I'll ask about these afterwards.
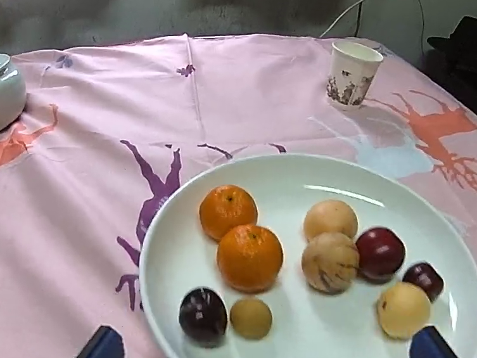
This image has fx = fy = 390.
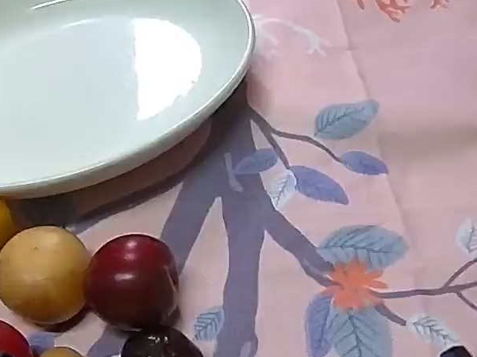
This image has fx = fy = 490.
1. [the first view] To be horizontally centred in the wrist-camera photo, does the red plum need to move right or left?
left
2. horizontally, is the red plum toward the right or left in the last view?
left
